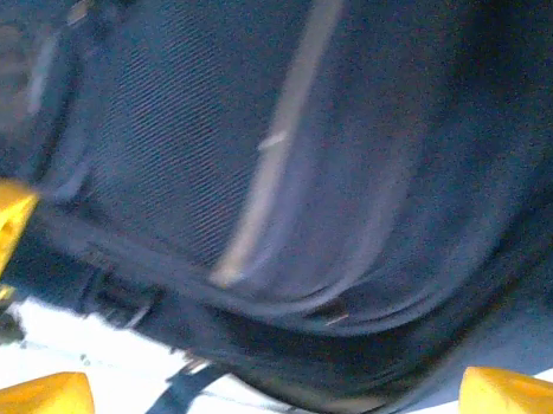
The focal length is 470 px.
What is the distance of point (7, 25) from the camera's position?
282mm

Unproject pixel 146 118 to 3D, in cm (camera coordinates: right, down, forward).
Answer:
(-6.1, -4.1, 21.9)

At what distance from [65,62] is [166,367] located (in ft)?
0.701

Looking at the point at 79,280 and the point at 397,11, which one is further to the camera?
the point at 79,280

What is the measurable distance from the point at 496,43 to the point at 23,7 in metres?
0.261

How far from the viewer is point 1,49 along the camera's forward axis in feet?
0.929

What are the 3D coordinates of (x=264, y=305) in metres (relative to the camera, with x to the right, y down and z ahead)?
(-0.005, 0.041, 0.194)

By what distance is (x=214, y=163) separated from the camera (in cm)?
20.1

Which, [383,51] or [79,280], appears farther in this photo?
[79,280]

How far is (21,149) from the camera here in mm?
273

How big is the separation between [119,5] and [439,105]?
17.5cm

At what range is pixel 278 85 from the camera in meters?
0.193

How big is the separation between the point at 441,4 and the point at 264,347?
0.531 feet

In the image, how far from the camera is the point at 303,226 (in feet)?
0.615

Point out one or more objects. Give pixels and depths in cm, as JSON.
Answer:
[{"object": "bag", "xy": [300, 147], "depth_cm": 18.5}]

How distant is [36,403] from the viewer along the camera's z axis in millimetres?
74

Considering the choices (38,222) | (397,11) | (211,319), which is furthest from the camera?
(38,222)

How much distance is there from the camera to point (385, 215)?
183 millimetres
